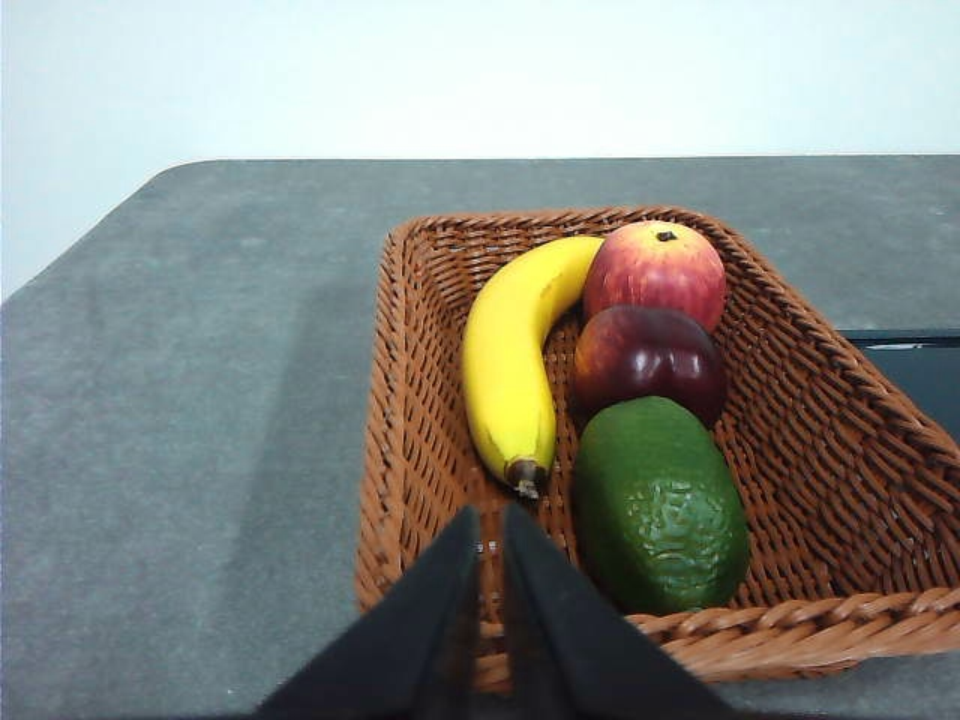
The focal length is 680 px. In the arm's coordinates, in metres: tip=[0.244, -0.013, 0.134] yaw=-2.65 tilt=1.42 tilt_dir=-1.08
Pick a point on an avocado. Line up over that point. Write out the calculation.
Avocado: at (660, 507)
Spot straight below the gripper: below the image
Error right in the image ≈ 0.052 m
Error up in the image ≈ 0.072 m
Image right, in the arm's axes = (cos(yaw), sin(yaw)) = (cos(-2.65), sin(-2.65)) = (-0.882, -0.472)
Image up, in the arm's axes = (-sin(yaw), cos(yaw)) = (0.472, -0.882)
Move = error right · image right + error up · image up = 0.052 · (-0.882, -0.472) + 0.072 · (0.472, -0.882) = (-0.012, -0.088) m
Goal = tip + move = (0.244, -0.013) + (-0.012, -0.088) = (0.232, -0.101) m
Length of the move = √((-0.012)² + (-0.088)²) = 0.089 m
Lined up to begin with (within 0.02 m)? 0.089 ≥ 0.02, so no
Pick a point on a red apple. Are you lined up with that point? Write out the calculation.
Red apple: at (657, 269)
Spot straight below the gripper: below the image
Error right in the image ≈ 0.076 m
Error up in the image ≈ 0.201 m
Image right, in the arm's axes = (cos(yaw), sin(yaw)) = (cos(-2.65), sin(-2.65)) = (-0.882, -0.472)
Image up, in the arm's axes = (-sin(yaw), cos(yaw)) = (0.472, -0.882)
Move = error right · image right + error up · image up = 0.076 · (-0.882, -0.472) + 0.201 · (0.472, -0.882) = (0.028, -0.213) m
Goal = tip + move = (0.244, -0.013) + (0.028, -0.213) = (0.272, -0.226) m
Length of the move = √(0.028² + (-0.213)²) = 0.215 m
Lined up (within 0.02 m)? 0.215 ≥ 0.02, so no
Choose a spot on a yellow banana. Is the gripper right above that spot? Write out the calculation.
Yellow banana: at (510, 369)
Spot straight below the gripper: below the image
Error right in the image ≈ 0.007 m
Error up in the image ≈ 0.154 m
Image right, in the arm's axes = (cos(yaw), sin(yaw)) = (cos(-2.65), sin(-2.65)) = (-0.882, -0.472)
Image up, in the arm's axes = (-sin(yaw), cos(yaw)) = (0.472, -0.882)
Move = error right · image right + error up · image up = 0.007 · (-0.882, -0.472) + 0.154 · (0.472, -0.882) = (0.067, -0.139) m
Goal = tip + move = (0.244, -0.013) + (0.067, -0.139) = (0.311, -0.152) m
Length of the move = √(0.067² + (-0.139)²) = 0.154 m
Lined up (within 0.02 m)? 0.154 ≥ 0.02, so no
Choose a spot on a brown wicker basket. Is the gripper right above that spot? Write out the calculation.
Brown wicker basket: at (404, 450)
Spot straight below the gripper: below the image
Error right in the image ≈ -0.031 m
Error up in the image ≈ 0.095 m
Image right, in the arm's axes = (cos(yaw), sin(yaw)) = (cos(-2.65), sin(-2.65)) = (-0.882, -0.472)
Image up, in the arm's axes = (-sin(yaw), cos(yaw)) = (0.472, -0.882)
Move = error right · image right + error up · image up = -0.031 · (-0.882, -0.472) + 0.095 · (0.472, -0.882) = (0.072, -0.069) m
Goal = tip + move = (0.244, -0.013) + (0.072, -0.069) = (0.316, -0.082) m
Length of the move = √(0.072² + (-0.069)²) = 0.100 m
Lined up (within 0.02 m)? 0.100 ≥ 0.02, so no
